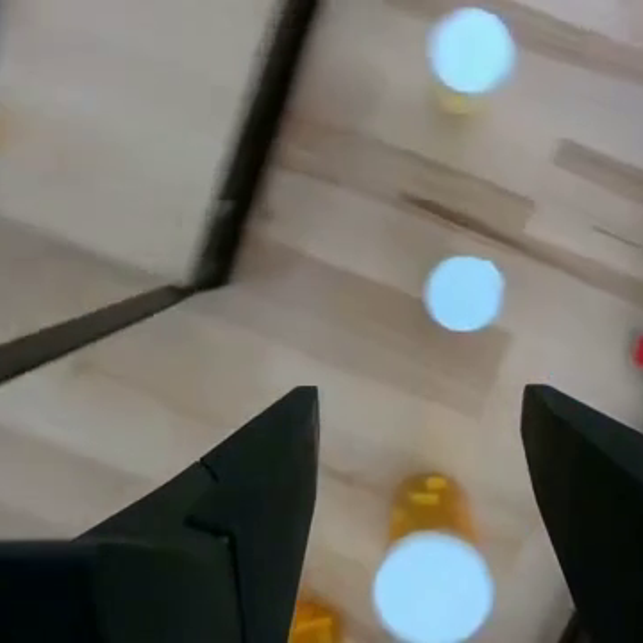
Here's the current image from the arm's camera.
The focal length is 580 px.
Operator: What's the fingertip-to-target distance if the target is the pale blue-white cap at <472, 41>? Tell me briefly.
Robot: Measured at the fingertips, my distance to the pale blue-white cap at <472, 41> is 13.3 cm.
Operator: Find the distance between the white cap at <431, 579> and the camera. Tell me briefly.
Robot: The distance from the camera to the white cap at <431, 579> is 22.0 cm.
